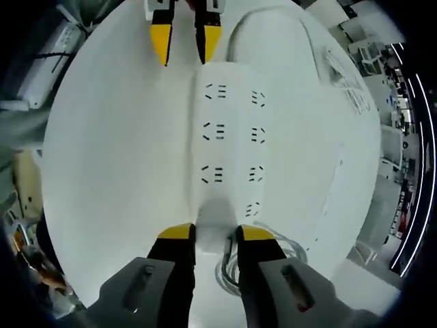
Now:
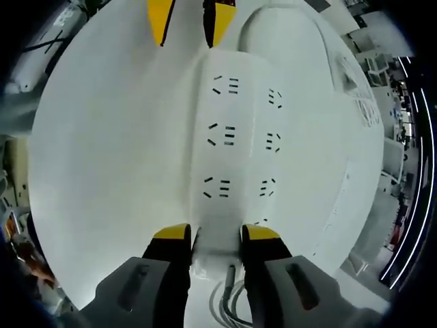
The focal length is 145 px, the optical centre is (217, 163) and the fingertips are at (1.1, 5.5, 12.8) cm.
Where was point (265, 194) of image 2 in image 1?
[254, 179]
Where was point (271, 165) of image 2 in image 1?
[258, 154]
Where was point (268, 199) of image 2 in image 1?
[258, 184]
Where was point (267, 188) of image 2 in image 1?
[255, 174]
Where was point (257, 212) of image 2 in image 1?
[249, 196]
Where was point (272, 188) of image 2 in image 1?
[261, 174]
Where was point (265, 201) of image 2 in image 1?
[255, 186]
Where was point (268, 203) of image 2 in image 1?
[257, 188]
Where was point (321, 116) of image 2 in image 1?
[307, 109]
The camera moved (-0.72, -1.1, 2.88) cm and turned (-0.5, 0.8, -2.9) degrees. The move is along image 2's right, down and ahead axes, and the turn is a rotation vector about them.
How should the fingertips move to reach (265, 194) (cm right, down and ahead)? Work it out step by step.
Same point in image 1: (254, 179)
Lens distortion: small
Without the rotation = (254, 179) rotated by (0.5, -0.8, 2.9) degrees = (251, 179)
Shift in y = 179 − 194 = -15 px
Pixels from centre = 179 − 163 = 16 px
Depth = (focal length × move down − pixels from centre × move ahead) / shift = (145 × (-1.1) − 16 × 2.88) / (-15) = (-159.5 − 46.08) / (-15) = -205.58 / (-15) = 13.7 cm
Right of the camera ≈ 4.7 cm
Down from the camera ≈ 3.1 cm
Offset = (right, down, depth) − fingertips = (4.7, 3.1, 13.7) − (1.1, 5.5, 12.8) = (3.6, -2.4, 0.9) cm
Between the fingers? no
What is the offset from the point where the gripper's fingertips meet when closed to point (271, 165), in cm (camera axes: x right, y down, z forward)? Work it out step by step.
Same point in image 1: (258, 154)
Lens distortion: too large to triangulate
Depth by eye ≈ 13.3 cm
Right of the camera ≈ 5.2 cm
Down from the camera ≈ 0.1 cm
Offset = (right, down, depth) − fingertips = (5.2, 0.1, 13.3) − (1.1, 5.5, 12.8) = (4.1, -5.4, 0.5) cm
Between the fingers? no
